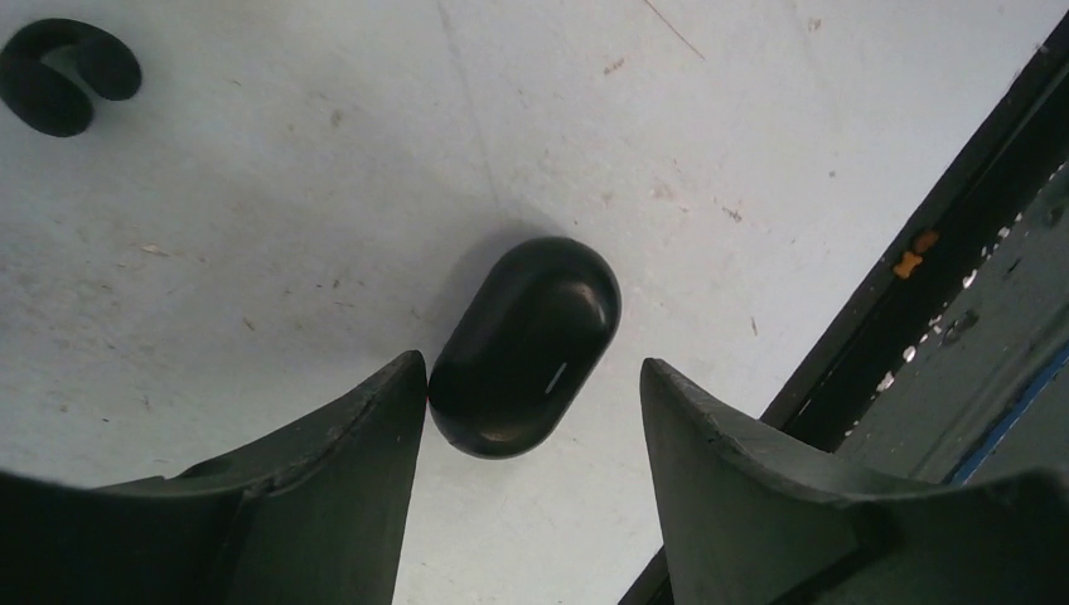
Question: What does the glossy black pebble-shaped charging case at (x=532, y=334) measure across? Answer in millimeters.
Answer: roughly 38 mm

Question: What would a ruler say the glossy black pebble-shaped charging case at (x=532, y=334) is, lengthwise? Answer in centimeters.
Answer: Approximately 6.5 cm.

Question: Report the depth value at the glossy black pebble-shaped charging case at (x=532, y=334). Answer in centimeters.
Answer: Around 14.2 cm.

